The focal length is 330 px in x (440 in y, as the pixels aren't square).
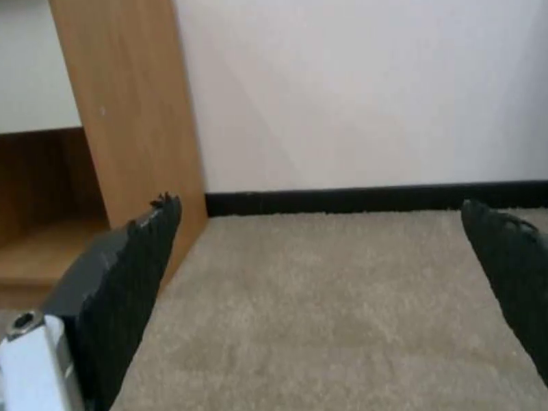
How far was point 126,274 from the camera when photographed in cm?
8.4

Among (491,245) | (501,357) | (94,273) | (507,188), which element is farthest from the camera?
(507,188)

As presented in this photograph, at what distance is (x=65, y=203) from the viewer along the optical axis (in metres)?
0.893

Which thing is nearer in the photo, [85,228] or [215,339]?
[215,339]

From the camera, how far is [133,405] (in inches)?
18.56

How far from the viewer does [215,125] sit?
0.804 m

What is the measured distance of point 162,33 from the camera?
683 millimetres

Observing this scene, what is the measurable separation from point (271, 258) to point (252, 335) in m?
0.178

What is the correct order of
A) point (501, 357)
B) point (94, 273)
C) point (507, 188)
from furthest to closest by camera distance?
point (507, 188) > point (501, 357) > point (94, 273)

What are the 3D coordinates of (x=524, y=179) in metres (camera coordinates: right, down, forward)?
(0.536, -0.042, 0.675)

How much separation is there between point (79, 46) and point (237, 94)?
0.339 m

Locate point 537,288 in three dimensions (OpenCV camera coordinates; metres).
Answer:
(0.069, 0.016, 0.082)

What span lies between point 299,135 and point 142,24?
1.172ft

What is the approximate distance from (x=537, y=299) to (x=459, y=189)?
28.30 inches

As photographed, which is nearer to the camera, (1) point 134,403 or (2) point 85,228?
(1) point 134,403

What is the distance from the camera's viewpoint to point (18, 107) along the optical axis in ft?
1.675

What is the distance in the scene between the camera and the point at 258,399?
1.462 feet

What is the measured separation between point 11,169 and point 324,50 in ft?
2.370

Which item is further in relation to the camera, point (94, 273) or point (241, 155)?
point (241, 155)

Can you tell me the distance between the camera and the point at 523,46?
59.5cm

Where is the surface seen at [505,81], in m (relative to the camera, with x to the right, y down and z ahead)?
(0.454, -0.183, 0.623)

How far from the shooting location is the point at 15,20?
18.13 inches

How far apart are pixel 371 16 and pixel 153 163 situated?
0.479 metres
